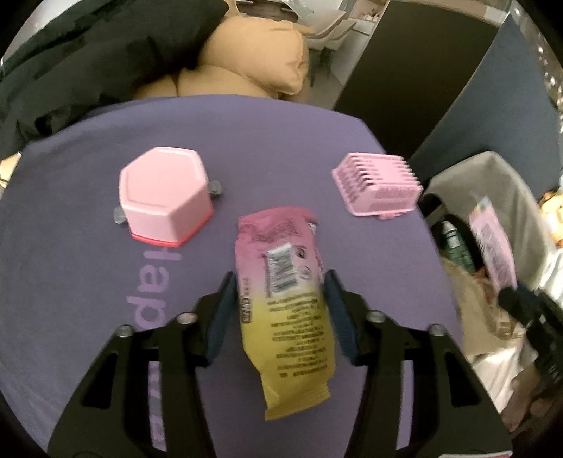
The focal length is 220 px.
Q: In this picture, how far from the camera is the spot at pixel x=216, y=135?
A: 199 mm
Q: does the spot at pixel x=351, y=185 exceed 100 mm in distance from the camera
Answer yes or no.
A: yes
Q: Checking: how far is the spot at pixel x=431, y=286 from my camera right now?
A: 162 mm
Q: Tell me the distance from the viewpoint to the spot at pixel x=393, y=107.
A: 392 mm
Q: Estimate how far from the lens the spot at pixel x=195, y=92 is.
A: 310 mm
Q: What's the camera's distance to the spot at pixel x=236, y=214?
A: 157 mm
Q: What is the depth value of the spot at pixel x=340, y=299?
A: 91 mm
